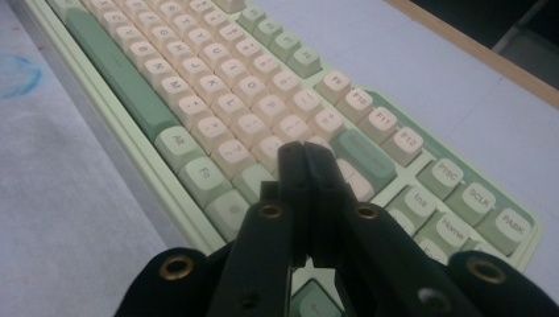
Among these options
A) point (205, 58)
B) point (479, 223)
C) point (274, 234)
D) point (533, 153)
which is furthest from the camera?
point (533, 153)

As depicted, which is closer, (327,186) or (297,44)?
(327,186)

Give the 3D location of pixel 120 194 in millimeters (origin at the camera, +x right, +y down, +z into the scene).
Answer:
(-84, 19, 151)

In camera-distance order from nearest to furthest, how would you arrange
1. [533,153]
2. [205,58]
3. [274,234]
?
[274,234]
[205,58]
[533,153]

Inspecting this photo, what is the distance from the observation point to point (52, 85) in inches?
7.22

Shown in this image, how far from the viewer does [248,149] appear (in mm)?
153

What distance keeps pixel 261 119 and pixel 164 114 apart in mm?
53

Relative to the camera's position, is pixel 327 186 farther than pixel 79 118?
No

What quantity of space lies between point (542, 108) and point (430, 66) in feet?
0.39

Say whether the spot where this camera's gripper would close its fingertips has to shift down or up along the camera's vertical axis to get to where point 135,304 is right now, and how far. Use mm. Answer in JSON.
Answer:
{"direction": "down", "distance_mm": 19}

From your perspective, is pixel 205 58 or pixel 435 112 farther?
pixel 435 112

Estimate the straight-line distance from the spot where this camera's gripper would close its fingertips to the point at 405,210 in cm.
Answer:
6.5

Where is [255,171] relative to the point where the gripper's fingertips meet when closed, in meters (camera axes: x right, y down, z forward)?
(-0.020, 0.000, 0.028)

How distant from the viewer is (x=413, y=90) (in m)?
0.26

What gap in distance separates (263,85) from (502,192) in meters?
0.15

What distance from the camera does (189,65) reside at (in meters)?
0.17

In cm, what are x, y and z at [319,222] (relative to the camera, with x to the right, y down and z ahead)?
(1.1, 1.7, 7.6)

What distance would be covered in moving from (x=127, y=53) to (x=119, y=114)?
0.158ft

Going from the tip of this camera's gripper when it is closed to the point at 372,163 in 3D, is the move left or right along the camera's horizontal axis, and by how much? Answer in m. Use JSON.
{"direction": "right", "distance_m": 0.041}

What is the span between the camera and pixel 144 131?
153 mm

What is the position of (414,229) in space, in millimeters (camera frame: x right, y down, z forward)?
(65, 34, 137)

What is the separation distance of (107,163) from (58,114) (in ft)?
0.16

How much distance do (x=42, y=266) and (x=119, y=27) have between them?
14.7 cm

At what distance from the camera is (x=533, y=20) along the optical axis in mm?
1154

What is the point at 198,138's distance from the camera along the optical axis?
15.1cm

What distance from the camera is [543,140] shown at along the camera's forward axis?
25.4 centimetres

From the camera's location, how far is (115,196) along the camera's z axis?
0.15 meters
